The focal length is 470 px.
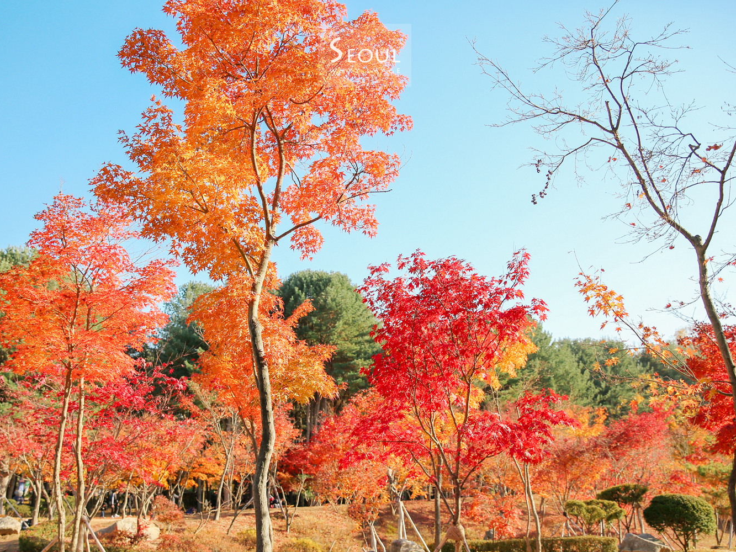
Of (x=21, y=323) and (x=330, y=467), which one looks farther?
(x=330, y=467)

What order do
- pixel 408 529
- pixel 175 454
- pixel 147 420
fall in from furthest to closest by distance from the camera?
pixel 408 529
pixel 175 454
pixel 147 420

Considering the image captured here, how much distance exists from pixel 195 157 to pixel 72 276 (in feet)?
12.5

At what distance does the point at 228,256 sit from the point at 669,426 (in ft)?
55.0

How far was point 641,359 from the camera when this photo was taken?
3672cm

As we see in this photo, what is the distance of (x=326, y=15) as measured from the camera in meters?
5.91

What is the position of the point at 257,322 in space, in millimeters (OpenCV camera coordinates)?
(-1292, 546, 5528)

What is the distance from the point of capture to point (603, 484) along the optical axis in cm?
1797

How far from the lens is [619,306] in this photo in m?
6.68

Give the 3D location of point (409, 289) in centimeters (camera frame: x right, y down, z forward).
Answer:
(51, 17, 585)

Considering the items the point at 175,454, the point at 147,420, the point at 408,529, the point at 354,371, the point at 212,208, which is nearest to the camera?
the point at 212,208

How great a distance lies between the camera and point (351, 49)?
18.8 ft

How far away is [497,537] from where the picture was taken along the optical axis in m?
13.3

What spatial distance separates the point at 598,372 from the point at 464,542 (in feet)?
12.0

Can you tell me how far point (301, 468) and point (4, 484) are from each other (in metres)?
11.2

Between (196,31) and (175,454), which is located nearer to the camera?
(196,31)

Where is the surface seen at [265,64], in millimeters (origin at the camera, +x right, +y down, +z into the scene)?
(-1286, -2648, 5919)

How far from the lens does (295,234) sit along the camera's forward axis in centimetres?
680

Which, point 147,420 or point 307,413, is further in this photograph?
point 307,413

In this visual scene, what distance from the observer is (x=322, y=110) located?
20.3 feet

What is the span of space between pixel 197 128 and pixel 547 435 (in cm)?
518

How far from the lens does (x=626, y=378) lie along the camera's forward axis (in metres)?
5.86

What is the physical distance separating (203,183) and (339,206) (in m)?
1.75
